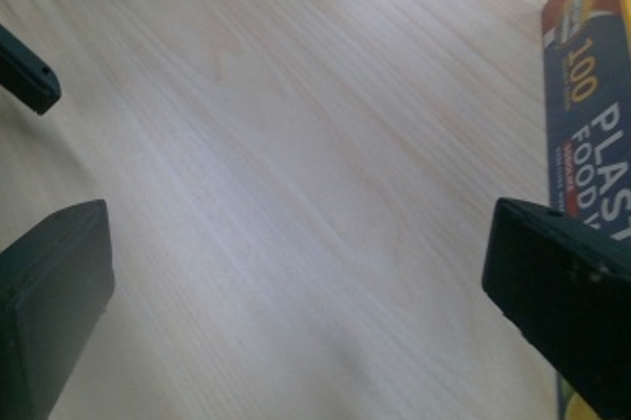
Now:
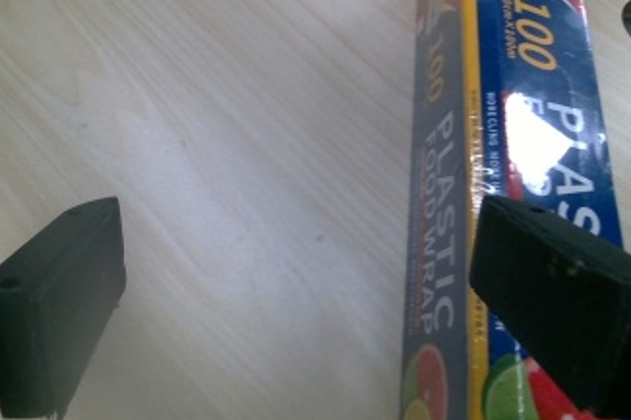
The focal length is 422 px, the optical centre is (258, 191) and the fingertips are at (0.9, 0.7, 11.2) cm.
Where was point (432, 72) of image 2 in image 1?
[576, 74]
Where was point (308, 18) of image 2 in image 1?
[436, 23]
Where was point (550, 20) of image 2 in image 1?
out of view
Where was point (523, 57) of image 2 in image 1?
out of view
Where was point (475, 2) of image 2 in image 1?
out of view
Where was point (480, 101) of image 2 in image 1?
out of view
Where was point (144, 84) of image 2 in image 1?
[281, 67]
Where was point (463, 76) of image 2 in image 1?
out of view
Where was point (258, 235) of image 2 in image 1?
[400, 214]
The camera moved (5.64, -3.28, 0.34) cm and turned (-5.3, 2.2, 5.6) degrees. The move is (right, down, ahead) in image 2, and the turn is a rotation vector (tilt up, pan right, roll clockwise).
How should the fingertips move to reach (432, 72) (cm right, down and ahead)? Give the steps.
In image 1: (576, 74)
Lens distortion: small
Without the rotation = (576, 74) rotated by (5.3, -2.2, -5.6) degrees = (547, 4)
Parallax in x = 547 - 432 = 115 px
Pixels from centre = 547 - 258 = 289 px
Depth = (focal length * move right - pixels from centre * move ahead) / parallax = (422 * 5.64 - 289 * 0.34) / 115 = (2380.08 - 98.26) / 115 = 2281.82 / 115 = 19.8 cm
Right of the camera = (x - centre x) * depth / focal length = (432 - 258) * 19.8 / 422 = 8.2 cm
Down from the camera = (y - centre y) * depth / focal length = (72 - 191) * 19.8 / 422 = -5.6 cm
From the fingertips = (right, down, depth) - fingertips = (8.2, -5.6, 19.8) - (0.9, 0.7, 11.2) = (7.3, -6.3, 8.6) cm
If I closed now, would that point be between the fingertips? no
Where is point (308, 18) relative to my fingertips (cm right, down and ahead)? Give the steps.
In image 1: (436, 23)
Lens distortion: small
Without the rotation = (436, 23) rotated by (5.3, -2.2, -5.6) degrees = (405, -38)
Parallax in x = 405 - 308 = 97 px
Pixels from centre = 405 - 258 = 147 px
Depth = (focal length * move right - pixels from centre * move ahead) / parallax = (422 * 5.64 - 147 * 0.34) / 97 = (2380.08 - 49.98) / 97 = 2330.1 / 97 = 24.0 cm
Right of the camera = (x - centre x) * depth / focal length = (308 - 258) * 24.0 / 422 = 2.8 cm
Down from the camera = (y - centre y) * depth / focal length = (18 - 191) * 24.0 / 422 = -9.8 cm
From the fingertips = (right, down, depth) - fingertips = (2.8, -9.8, 24.0) - (0.9, 0.7, 11.2) = (1.9, -10.5, 12.8) cm
If I closed now, would that point be between the fingertips? no
